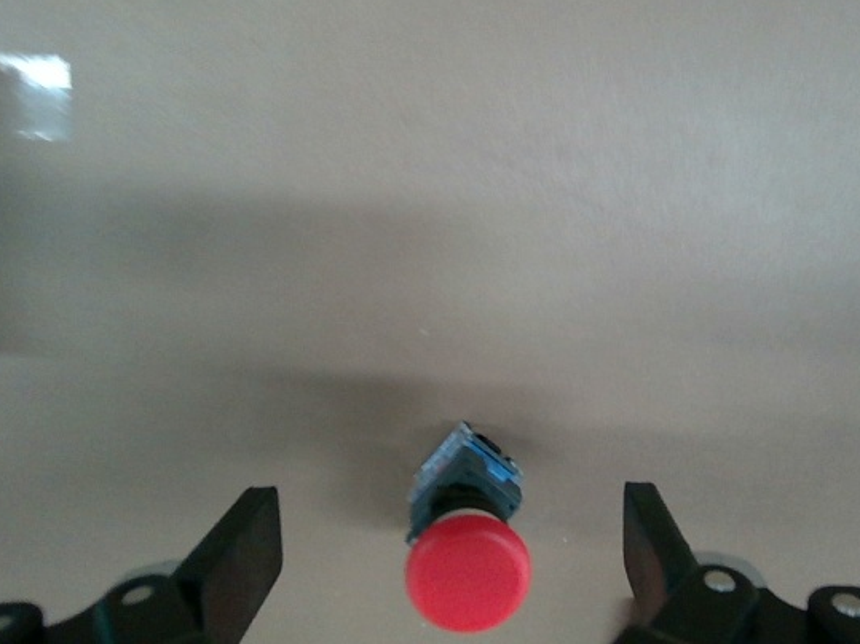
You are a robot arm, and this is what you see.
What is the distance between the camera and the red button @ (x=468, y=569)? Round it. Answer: Somewhere near 20 centimeters.
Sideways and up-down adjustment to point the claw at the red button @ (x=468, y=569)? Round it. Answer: Move 0 centimeters right and 4 centimeters down to align with the red button @ (x=468, y=569).
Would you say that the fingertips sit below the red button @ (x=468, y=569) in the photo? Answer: No.
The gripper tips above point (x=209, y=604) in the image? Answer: Yes.
